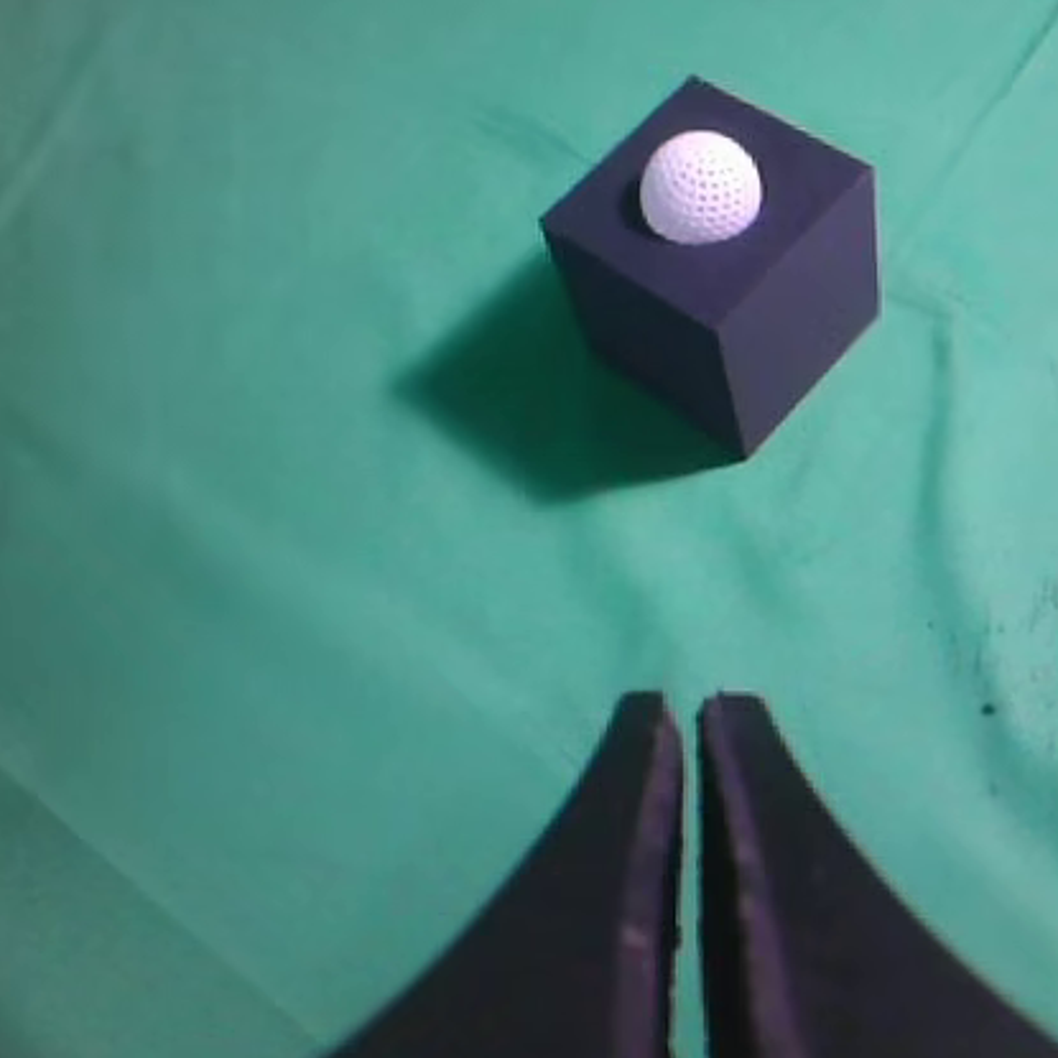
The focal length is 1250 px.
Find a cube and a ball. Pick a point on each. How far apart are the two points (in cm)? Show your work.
Cube: at (750, 302), depth ≈ 39.5 cm
Ball: at (702, 189), depth ≈ 40.3 cm
Offset across the image ≈ 4.0 cm
Depth offset = 40.3 - 39.5 = 0.8 cm
Distance = sqrt(offset across the image^2 + depth offset^2) = sqrt(4.0^2 + 0.8^2) = 4.1 cm
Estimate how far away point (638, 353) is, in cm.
44.9
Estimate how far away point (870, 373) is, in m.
0.47
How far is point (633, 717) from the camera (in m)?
0.11
